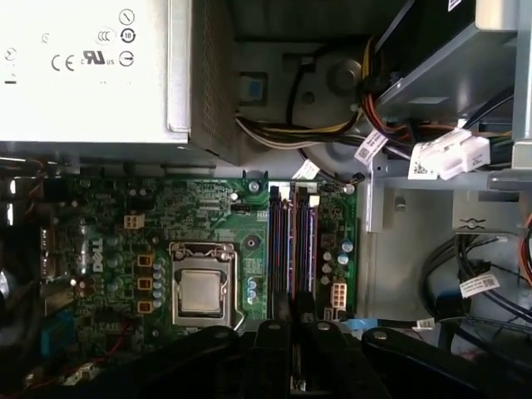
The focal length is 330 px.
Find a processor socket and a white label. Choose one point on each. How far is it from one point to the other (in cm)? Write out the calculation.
Processor socket: at (204, 266), depth: about 25.2 cm
White label: at (483, 283), depth: about 22.5 cm
Offset in the image plane: about 19.8 cm
Depth offset = 25.2 - 22.5 = 2.7 cm
Straight-line distance = sqrt(offset in the image plane^2 + depth offset^2) = sqrt(19.8^2 + 2.7^2) = 20.0 cm
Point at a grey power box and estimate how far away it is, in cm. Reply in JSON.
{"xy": [115, 74], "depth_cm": 10.8}
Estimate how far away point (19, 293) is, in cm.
19.3
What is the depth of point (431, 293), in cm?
26.7
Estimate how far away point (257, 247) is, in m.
0.254
